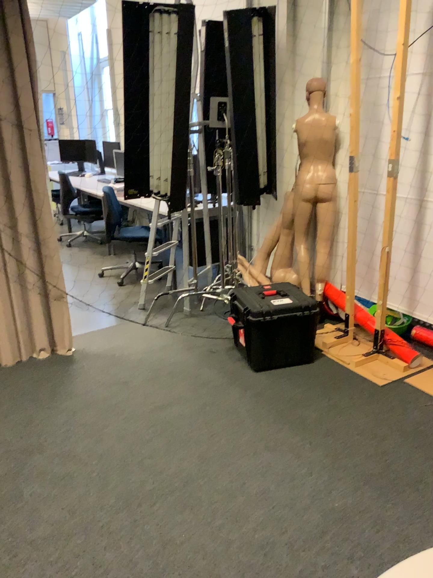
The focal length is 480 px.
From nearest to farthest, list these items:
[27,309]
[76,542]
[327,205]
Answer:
[76,542]
[27,309]
[327,205]

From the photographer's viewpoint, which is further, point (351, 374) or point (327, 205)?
point (327, 205)

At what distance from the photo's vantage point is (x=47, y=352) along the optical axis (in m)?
3.28

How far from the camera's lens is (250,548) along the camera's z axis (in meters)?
1.77

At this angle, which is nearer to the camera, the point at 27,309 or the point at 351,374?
the point at 351,374

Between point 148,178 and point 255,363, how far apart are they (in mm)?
1617

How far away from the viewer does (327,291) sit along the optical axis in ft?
11.7

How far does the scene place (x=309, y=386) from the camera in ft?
9.27

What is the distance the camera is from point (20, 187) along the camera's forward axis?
116 inches

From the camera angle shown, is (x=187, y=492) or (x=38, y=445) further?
(x=38, y=445)

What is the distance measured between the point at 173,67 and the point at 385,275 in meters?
1.95

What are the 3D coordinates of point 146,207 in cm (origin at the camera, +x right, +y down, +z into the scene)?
(-54, -59, 376)

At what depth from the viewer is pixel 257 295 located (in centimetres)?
312

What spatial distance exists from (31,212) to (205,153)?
1.60 metres

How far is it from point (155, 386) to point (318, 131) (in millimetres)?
2073

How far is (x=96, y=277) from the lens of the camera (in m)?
4.72

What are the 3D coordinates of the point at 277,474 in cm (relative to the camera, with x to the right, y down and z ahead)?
(27, 85, 212)

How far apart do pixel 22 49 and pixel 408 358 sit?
2.97 metres

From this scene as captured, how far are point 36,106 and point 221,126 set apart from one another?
157 centimetres

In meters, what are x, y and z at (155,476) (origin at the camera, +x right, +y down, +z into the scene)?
(-0.27, 0.86, 2.13)

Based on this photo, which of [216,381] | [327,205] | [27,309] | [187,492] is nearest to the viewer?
[187,492]

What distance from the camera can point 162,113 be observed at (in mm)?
3418

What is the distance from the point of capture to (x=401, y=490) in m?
2.01
